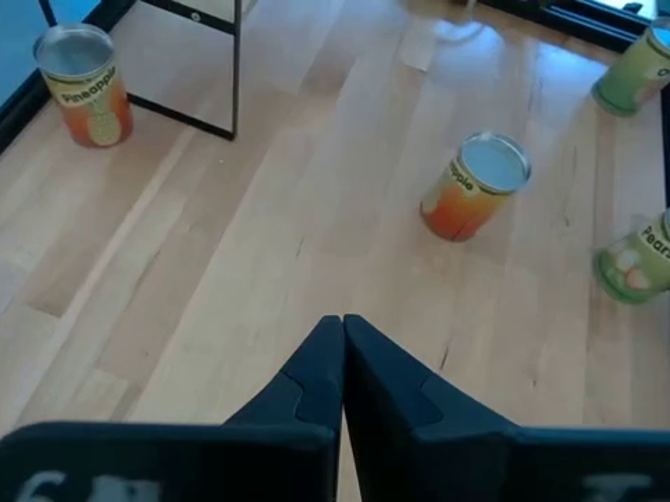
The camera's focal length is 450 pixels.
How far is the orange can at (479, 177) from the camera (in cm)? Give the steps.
True span ≈ 11.3 cm
Edge pixels: (429, 227), (514, 143)
Span in pixels = √((514 - 429)² + (227 - 143)²) = 120 px
Depth = focal length × true span / span in pixels = 450 × 11.3 / 120 = 42.4 cm
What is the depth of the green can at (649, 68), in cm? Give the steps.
True span ≈ 6.5 cm
Edge pixels: (628, 47), (665, 84)
Span in pixels = √((665 - 628)² + (84 - 47)²) = 52 px
Depth = focal length × true span / span in pixels = 450 × 6.5 / 52 = 56.2 cm
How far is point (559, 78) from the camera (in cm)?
62.6
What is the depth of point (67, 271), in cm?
41.0
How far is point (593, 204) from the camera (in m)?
0.53
